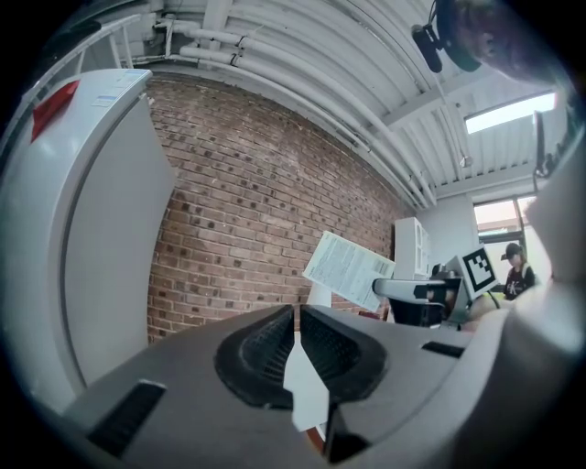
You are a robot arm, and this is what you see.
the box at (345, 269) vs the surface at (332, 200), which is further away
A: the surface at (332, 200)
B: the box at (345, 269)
A

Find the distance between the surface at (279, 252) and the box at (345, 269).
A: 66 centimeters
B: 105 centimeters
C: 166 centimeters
A

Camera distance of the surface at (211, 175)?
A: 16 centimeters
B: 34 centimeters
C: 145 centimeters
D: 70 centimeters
D

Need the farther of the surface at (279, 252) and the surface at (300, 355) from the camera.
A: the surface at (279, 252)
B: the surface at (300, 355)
A

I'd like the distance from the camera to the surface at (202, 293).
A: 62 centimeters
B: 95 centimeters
A

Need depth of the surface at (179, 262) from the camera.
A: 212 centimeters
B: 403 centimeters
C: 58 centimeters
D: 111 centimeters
C

